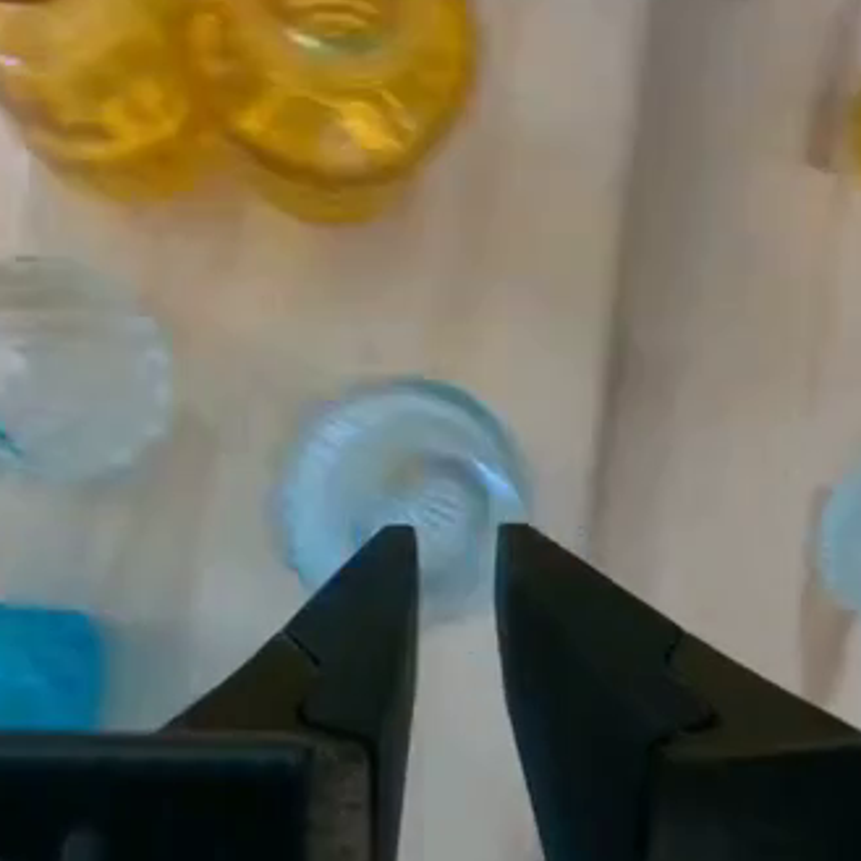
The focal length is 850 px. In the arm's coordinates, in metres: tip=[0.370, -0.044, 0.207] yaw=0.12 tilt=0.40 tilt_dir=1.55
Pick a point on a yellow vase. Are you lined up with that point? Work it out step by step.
Yellow vase: at (333, 22)
Going straight down, the gripper lands at: (383, 498)
Error right in the image ≈ -0.018 m
Error up in the image ≈ 0.109 m
Image right, in the arm's axes = (cos(yaw), sin(yaw)) = (cos(0.12), sin(0.12)) = (0.993, 0.120)
Image up, in the arm's axes = (-sin(yaw), cos(yaw)) = (-0.120, 0.993)
Move = error right * image right + error up * image up = -0.018 * (0.993, 0.120) + 0.109 * (-0.120, 0.993) = (-0.031, 0.106) m
Goal = tip + move = (0.370, -0.044) + (-0.031, 0.106) = (0.339, 0.062) m
Distance to move = sqrt((-0.031)^2 + 0.106^2) = 0.110 m
Lined up (within 0.02 m)? 0.110 >= 0.02, so no
